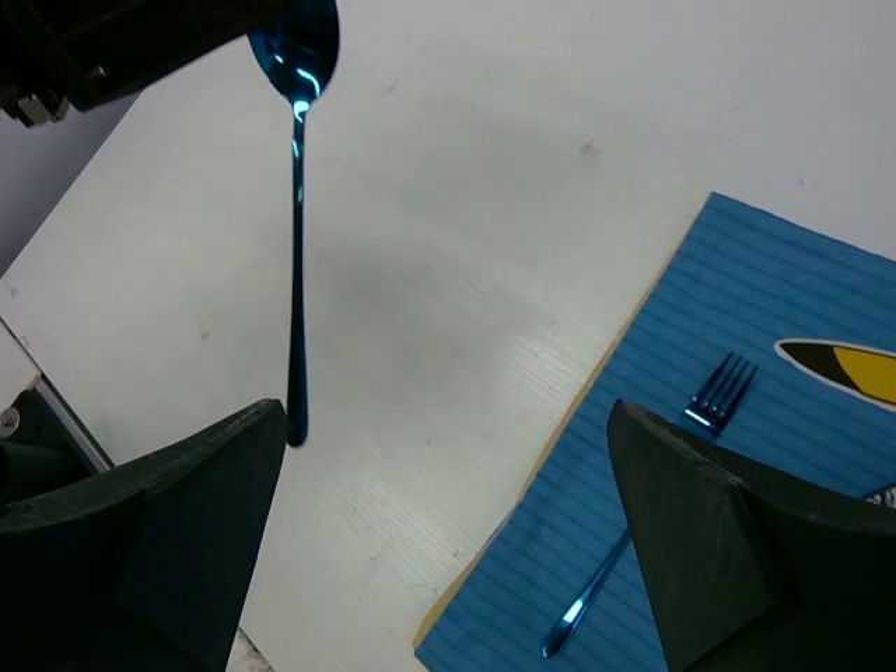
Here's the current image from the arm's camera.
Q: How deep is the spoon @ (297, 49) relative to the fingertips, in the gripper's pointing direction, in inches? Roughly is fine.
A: I'd say 6 in.
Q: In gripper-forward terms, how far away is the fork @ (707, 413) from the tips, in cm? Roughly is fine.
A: Around 10 cm forward.
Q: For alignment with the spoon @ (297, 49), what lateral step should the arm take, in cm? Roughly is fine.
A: About 6 cm to the left.
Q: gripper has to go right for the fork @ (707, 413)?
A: yes
